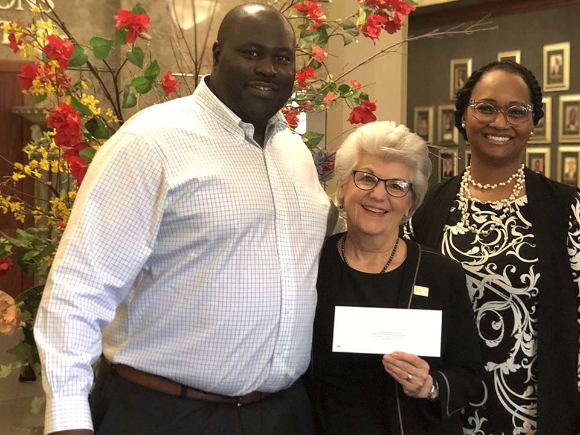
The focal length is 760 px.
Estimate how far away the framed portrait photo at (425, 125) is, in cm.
707.4
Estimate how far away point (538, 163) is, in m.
6.29
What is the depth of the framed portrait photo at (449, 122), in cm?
690.2
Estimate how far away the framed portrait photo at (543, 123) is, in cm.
624.6
